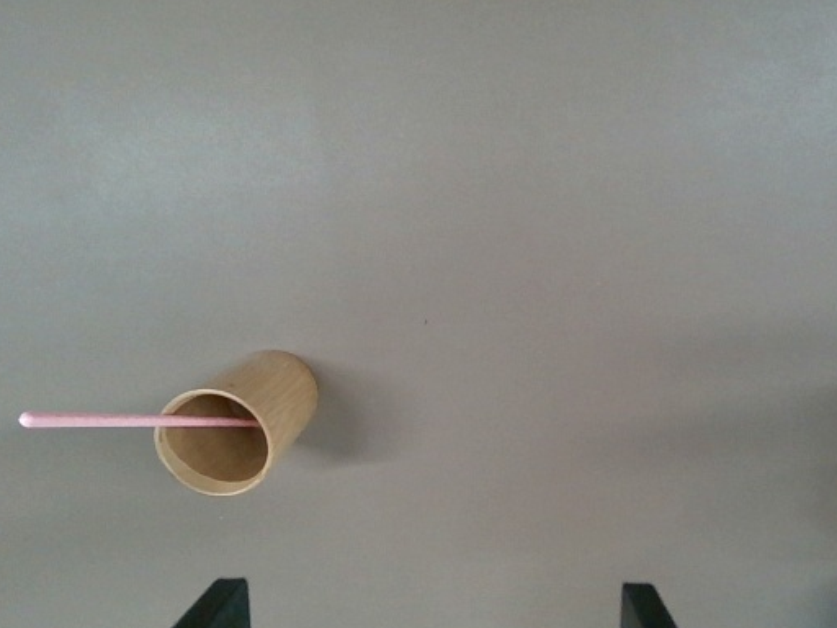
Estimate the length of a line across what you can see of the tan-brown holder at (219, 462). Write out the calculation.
Actual size: about 13.7 cm
Edges: (168, 467), (316, 386)
Size in the image = sqrt((316 - 168)^2 + (467 - 386)^2) = 169 px
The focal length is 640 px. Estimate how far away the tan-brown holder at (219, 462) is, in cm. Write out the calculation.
Distance = focal length * actual size / size in the image = 640 * 13.7 / 169 = 51.9 cm
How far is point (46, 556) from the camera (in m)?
0.598
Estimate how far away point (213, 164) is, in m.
0.513
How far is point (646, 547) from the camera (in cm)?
59.3
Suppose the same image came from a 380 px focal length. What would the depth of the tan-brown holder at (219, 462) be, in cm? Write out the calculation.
Distance = focal length * actual size / size in the image = 380 * 13.7 / 169 = 30.8 cm
